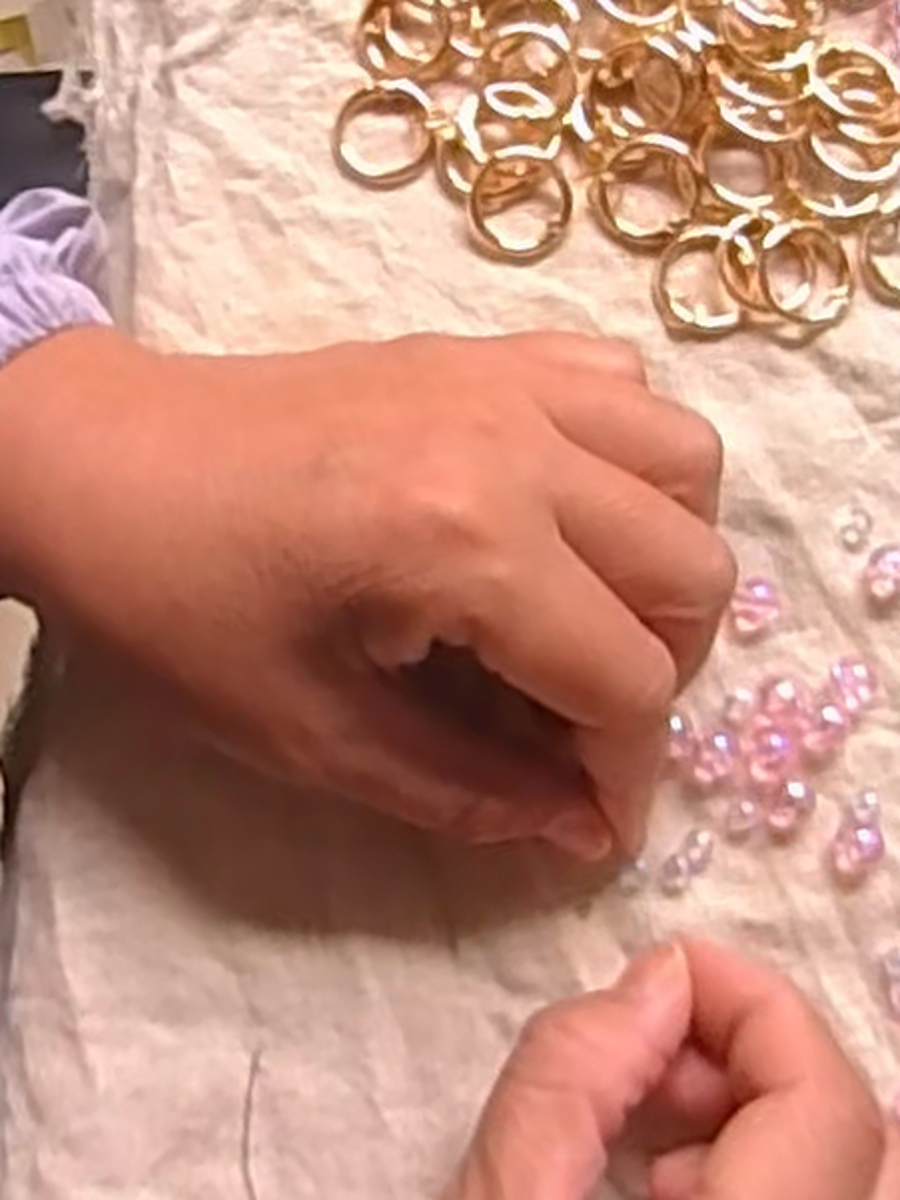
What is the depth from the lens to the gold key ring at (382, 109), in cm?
31.6
